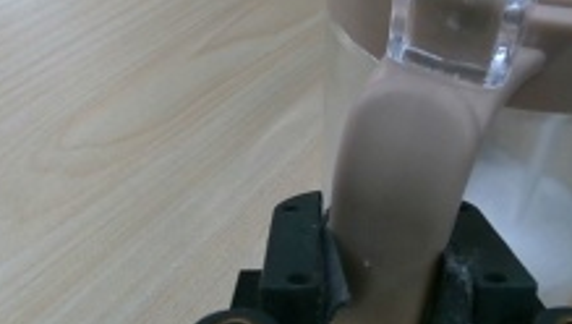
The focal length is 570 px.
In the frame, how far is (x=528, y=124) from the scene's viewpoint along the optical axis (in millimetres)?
79

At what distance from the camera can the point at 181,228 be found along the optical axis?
0.17 metres

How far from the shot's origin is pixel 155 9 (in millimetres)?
271

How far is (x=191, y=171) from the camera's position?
192 mm

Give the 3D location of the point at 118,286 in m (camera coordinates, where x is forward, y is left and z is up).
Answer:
(0.159, 0.046, -0.035)

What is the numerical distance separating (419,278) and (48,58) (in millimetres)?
211

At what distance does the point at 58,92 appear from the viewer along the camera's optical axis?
8.85 inches

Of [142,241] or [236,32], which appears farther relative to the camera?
[236,32]

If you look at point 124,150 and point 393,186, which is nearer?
point 393,186

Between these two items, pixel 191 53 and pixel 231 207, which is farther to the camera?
pixel 191 53

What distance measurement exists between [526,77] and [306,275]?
43 mm

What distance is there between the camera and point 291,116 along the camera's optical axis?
0.21 m

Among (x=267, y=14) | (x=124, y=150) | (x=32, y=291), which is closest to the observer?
(x=32, y=291)

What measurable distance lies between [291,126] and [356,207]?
0.14m

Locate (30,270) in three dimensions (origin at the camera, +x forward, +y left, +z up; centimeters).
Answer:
(16.3, 7.2, -3.1)

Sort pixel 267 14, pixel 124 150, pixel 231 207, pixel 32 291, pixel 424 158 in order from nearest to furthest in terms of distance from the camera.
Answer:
pixel 424 158 < pixel 32 291 < pixel 231 207 < pixel 124 150 < pixel 267 14

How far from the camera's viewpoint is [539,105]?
76 mm

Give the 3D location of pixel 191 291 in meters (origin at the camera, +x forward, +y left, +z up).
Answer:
(0.156, 0.026, -0.036)

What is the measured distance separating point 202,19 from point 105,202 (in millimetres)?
114

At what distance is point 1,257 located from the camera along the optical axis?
167 millimetres

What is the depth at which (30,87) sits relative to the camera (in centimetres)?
22.8

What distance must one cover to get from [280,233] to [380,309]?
19 millimetres

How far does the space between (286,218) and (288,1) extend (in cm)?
20.5
